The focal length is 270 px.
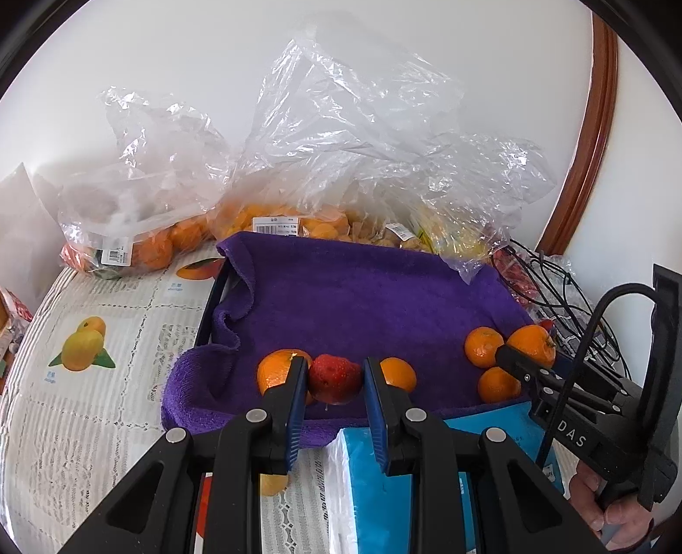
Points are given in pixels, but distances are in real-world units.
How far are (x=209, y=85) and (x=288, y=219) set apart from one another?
9.43 inches

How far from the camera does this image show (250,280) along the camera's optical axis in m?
0.245

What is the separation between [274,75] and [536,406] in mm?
292

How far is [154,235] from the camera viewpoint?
23.7 centimetres

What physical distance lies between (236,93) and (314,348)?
1.142 ft

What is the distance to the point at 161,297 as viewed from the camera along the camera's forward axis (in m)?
0.224

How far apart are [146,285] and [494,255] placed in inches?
18.57

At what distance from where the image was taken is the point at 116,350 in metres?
0.166

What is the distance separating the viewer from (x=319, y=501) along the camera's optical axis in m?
0.125

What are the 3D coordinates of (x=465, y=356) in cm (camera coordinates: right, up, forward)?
(12.8, -7.8, 24.2)

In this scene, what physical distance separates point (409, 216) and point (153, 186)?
28.1 centimetres

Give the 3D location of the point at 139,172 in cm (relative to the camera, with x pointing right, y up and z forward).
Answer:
(-16.8, 9.2, 16.5)

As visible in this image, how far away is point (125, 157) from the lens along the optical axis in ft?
0.505

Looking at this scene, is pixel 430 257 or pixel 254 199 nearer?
pixel 254 199

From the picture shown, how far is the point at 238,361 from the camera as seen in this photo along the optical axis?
19.0 centimetres

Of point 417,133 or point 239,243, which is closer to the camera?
point 417,133

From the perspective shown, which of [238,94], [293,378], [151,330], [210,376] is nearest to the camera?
[293,378]

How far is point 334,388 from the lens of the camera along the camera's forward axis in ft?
0.343

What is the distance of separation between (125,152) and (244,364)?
0.209 metres

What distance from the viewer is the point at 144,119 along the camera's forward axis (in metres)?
0.143

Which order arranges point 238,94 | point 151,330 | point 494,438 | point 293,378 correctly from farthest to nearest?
point 238,94, point 151,330, point 293,378, point 494,438

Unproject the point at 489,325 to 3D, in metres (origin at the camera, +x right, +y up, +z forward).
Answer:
(0.183, -0.056, 0.287)

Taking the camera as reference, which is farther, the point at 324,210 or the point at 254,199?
the point at 324,210
